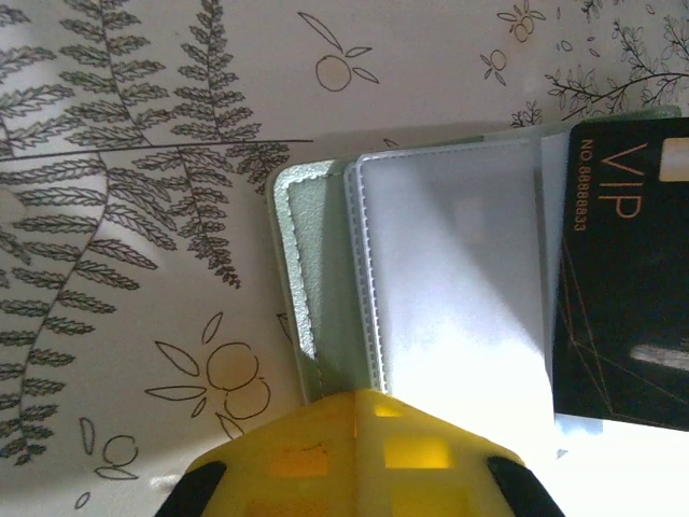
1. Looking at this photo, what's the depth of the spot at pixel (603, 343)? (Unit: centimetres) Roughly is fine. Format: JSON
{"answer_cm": 11}
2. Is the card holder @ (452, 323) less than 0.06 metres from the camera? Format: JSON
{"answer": false}
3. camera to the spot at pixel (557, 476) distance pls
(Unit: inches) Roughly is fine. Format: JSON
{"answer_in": 5}
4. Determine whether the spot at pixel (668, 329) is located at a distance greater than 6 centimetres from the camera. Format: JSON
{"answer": true}
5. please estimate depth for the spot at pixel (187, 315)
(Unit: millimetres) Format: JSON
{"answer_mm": 81}
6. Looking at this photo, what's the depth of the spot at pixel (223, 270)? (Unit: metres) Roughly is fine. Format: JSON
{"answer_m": 0.08}
